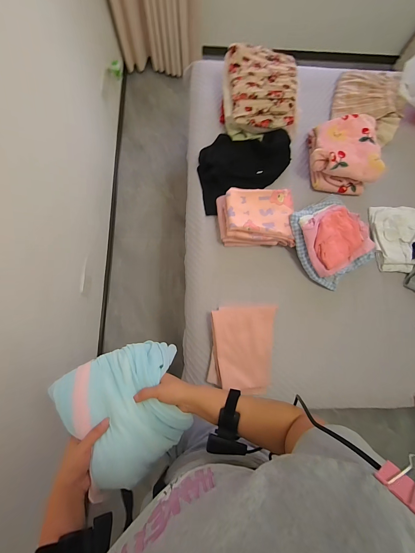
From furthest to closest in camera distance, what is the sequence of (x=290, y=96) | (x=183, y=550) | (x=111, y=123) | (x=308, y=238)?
(x=111, y=123)
(x=290, y=96)
(x=308, y=238)
(x=183, y=550)

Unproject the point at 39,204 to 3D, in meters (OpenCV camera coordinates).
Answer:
(-0.682, -0.292, 1.015)

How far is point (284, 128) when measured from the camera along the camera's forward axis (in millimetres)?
973

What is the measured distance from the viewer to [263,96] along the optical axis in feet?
3.027

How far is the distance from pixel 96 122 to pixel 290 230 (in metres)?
1.133

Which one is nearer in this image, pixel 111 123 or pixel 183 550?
pixel 183 550

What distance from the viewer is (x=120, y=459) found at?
462 millimetres

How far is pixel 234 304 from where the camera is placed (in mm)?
877

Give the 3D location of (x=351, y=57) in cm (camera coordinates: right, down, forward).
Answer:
(106.9, -162.5, 185.4)

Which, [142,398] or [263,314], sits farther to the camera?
[263,314]

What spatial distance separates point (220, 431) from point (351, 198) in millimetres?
995

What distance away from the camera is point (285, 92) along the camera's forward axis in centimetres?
93.2

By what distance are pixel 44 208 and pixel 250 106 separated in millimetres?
909

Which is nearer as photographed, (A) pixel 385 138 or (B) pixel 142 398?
(B) pixel 142 398

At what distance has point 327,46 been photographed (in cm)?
182.2

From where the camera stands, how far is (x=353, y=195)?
3.227 feet

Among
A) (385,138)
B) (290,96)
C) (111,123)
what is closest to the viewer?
(290,96)

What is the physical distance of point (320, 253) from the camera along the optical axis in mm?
843

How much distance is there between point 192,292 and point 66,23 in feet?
3.934

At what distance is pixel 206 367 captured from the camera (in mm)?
820

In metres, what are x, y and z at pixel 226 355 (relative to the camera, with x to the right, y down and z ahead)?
(0.062, 0.253, 0.801)

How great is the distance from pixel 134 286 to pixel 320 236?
0.990 m

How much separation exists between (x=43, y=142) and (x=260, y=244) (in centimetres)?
96.9
